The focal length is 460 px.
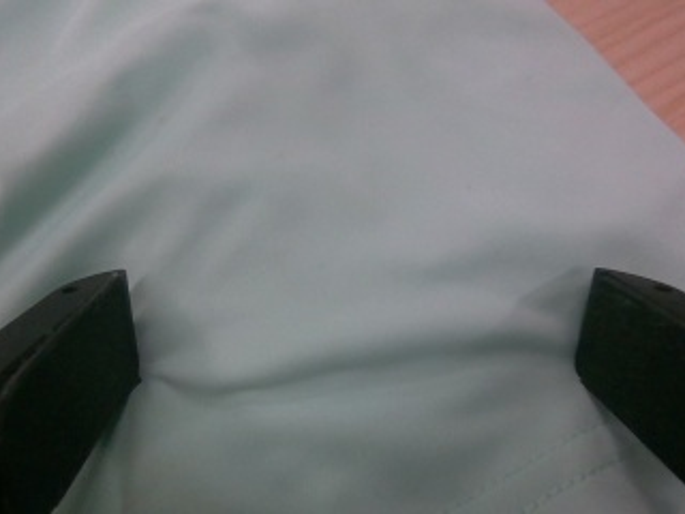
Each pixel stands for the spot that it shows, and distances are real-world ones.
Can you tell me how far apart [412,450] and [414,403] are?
17 millimetres

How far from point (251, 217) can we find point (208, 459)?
0.165ft

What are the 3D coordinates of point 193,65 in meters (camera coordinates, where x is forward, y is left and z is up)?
(0.129, 0.043, 0.055)

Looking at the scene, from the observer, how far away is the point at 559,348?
0.314 feet

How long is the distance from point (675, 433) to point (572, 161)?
74 millimetres

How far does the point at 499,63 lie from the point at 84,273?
0.404 ft

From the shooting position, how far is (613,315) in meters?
0.085

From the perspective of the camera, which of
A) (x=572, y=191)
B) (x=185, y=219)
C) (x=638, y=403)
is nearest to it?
(x=638, y=403)

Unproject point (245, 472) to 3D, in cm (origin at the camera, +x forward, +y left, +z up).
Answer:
(8.7, 1.9, -4.1)

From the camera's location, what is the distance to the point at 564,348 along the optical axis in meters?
0.096

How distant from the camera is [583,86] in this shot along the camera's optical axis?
13.4 cm

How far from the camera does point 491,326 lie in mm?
105

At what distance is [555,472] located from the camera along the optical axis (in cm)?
10.5

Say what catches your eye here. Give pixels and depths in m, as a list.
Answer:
- folded mint cloth (315, 180): 0.116 m

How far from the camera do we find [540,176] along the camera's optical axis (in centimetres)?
12.5

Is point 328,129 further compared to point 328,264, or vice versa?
point 328,129

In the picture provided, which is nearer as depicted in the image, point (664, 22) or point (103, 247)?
point (103, 247)

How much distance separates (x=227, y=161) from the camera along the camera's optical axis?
0.112 m
